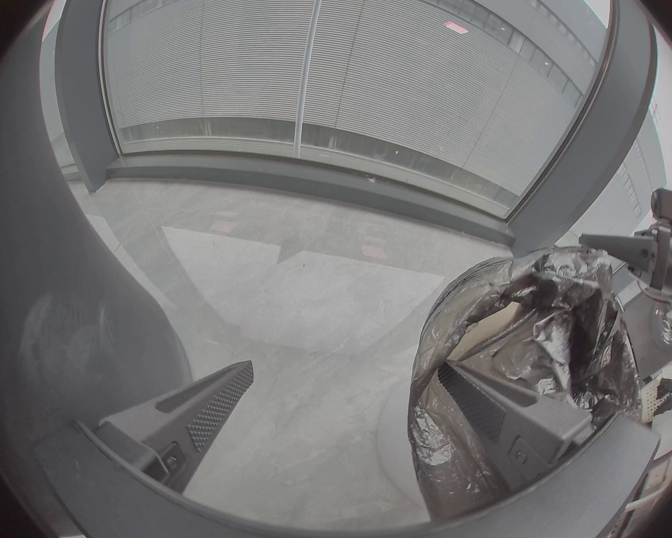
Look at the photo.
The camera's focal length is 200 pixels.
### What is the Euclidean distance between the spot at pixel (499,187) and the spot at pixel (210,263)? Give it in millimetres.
~782 millimetres.

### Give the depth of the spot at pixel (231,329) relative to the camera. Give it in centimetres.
~26.0 centimetres.

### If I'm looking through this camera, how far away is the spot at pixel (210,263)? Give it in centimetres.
~31.6 centimetres.

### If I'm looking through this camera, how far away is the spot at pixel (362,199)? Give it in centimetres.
~47.4 centimetres.

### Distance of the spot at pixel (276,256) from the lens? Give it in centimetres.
~35.2 centimetres.

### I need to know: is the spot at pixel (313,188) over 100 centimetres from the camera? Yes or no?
No.

